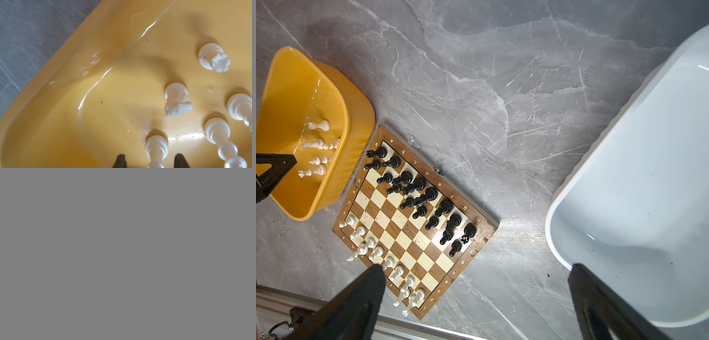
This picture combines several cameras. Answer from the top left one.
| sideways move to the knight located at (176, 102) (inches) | 0.7 to the right |
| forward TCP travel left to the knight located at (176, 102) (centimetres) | 3.3 |
